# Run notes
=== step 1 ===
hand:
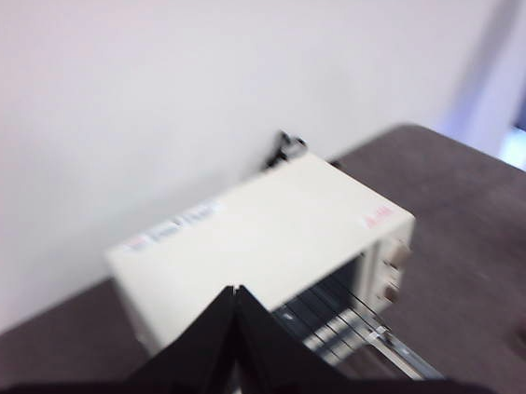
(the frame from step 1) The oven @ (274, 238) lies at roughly 53.8 cm from the camera.
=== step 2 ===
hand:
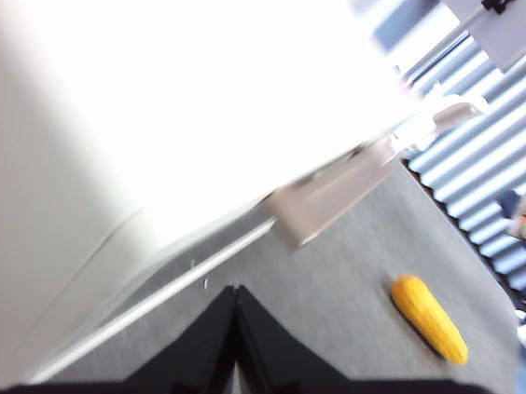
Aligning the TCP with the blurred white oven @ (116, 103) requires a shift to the left.
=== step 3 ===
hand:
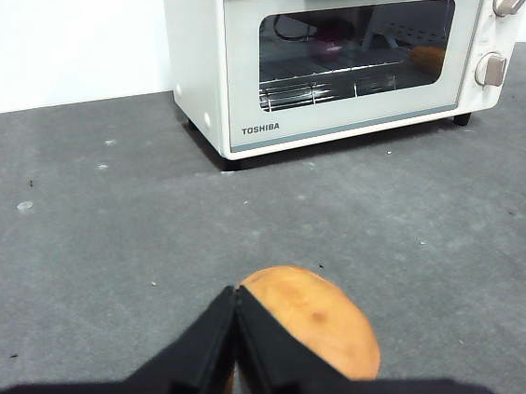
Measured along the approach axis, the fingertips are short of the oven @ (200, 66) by 35.4 cm.
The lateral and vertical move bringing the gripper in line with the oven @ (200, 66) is 3.5 cm to the left and 6.1 cm up.
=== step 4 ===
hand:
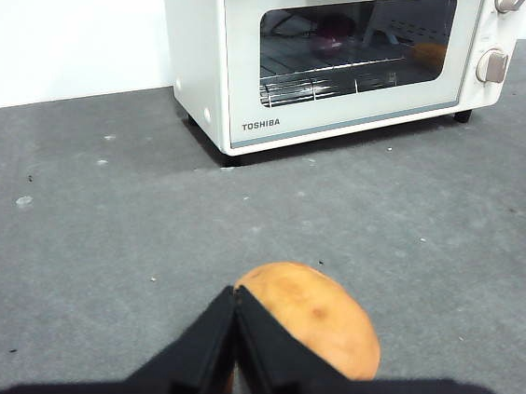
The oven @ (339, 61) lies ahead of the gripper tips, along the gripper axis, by 35.7 cm.
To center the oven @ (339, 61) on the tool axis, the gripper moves 10.6 cm to the right and 6.7 cm up.
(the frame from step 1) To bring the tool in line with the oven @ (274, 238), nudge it right.
